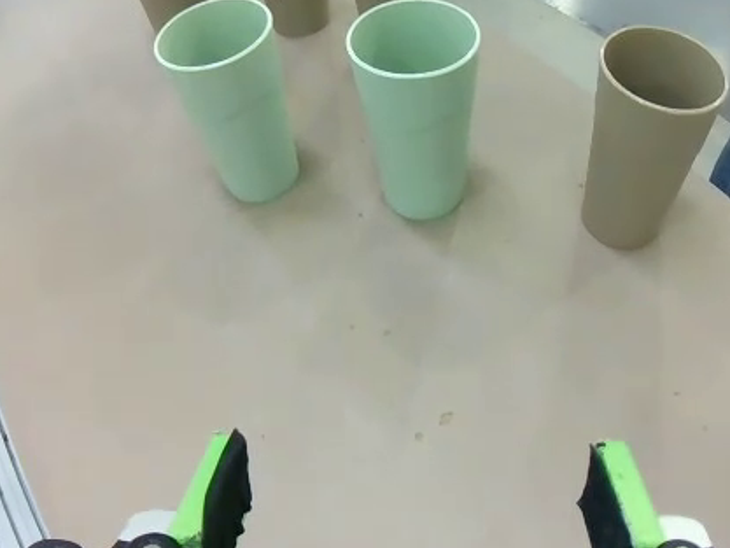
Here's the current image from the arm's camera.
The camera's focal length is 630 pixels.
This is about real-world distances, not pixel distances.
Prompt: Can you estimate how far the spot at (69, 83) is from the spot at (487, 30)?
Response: 49.7 centimeters.

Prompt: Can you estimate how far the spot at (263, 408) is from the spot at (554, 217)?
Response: 27.4 centimeters.

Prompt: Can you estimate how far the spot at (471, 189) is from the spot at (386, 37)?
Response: 15.4 centimeters.

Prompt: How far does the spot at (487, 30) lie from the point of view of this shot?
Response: 63.8 centimeters.

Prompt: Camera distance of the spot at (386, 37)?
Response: 43.3 centimeters.

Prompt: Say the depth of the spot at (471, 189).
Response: 52.1 centimeters.

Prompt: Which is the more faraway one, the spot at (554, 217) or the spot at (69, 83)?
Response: The spot at (69, 83).

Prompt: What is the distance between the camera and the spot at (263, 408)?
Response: 44.0 centimeters.

